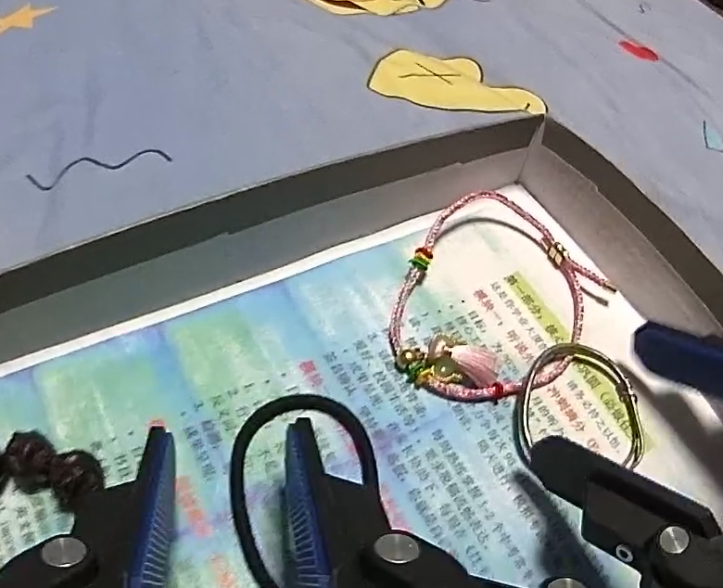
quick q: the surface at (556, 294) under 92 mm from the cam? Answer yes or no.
No
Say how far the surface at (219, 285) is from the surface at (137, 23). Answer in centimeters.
21.9 cm
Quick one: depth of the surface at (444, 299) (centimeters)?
18.6 cm
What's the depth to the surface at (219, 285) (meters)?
0.169 m
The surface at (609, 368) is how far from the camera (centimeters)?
17.9 cm
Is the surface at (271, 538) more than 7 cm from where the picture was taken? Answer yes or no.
Yes
